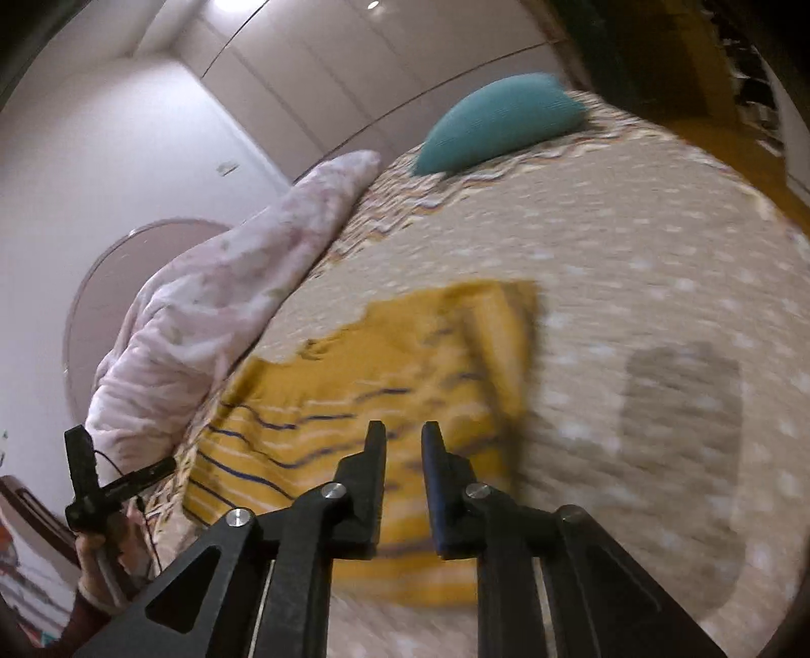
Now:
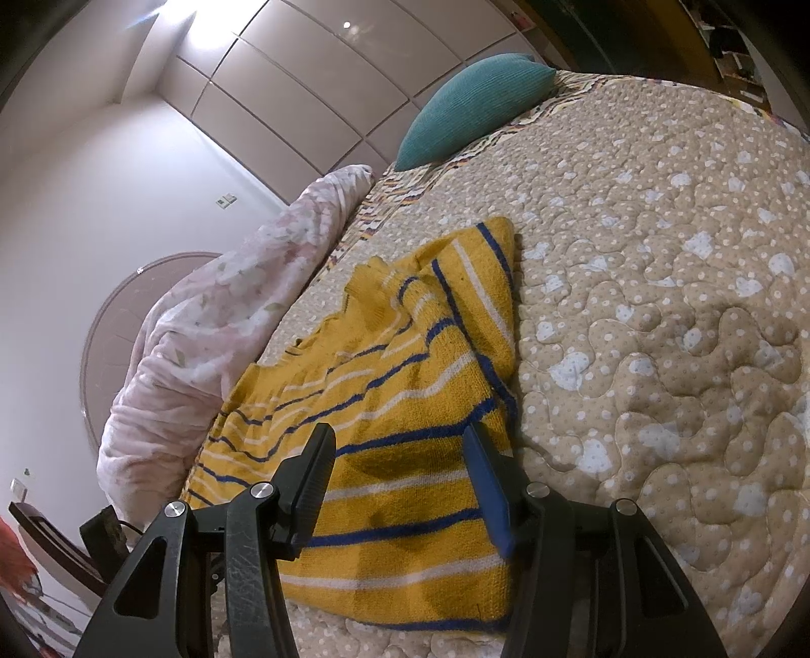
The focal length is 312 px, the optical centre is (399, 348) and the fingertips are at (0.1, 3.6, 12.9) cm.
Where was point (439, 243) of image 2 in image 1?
[467, 287]
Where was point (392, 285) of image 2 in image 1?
[421, 327]
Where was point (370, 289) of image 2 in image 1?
[397, 323]
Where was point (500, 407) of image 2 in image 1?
[504, 447]
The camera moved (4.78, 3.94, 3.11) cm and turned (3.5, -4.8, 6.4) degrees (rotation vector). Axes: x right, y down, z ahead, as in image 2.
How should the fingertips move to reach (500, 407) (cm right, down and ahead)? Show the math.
Same point in image 1: (504, 447)
Lens distortion: too large to triangulate
Depth ≈ 11.7 cm
Right of the camera ≈ 4.0 cm
Down from the camera ≈ 2.3 cm
From the fingertips = (right, down, depth) − fingertips = (4.0, 2.3, 11.7) − (0.1, 3.6, 12.9) = (3.9, -1.3, -1.2) cm
Is that point where the fingertips would close? maybe
